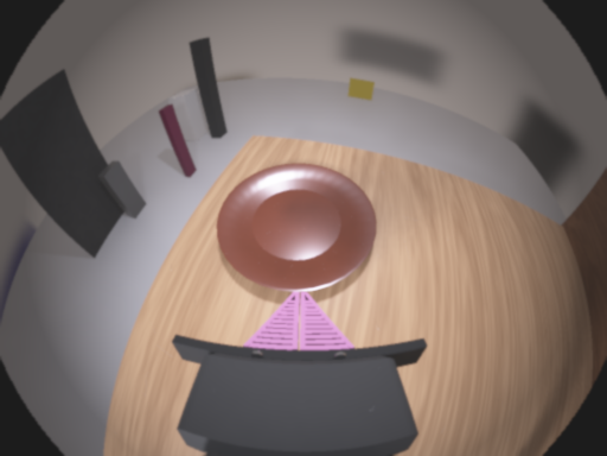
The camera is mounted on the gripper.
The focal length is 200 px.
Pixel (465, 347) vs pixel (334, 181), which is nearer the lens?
pixel (465, 347)

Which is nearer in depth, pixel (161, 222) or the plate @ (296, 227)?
the plate @ (296, 227)

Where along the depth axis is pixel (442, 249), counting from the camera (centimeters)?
approximately 26.3 centimetres

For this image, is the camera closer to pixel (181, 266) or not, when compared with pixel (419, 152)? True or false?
true

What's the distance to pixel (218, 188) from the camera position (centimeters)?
approximately 33.7 centimetres

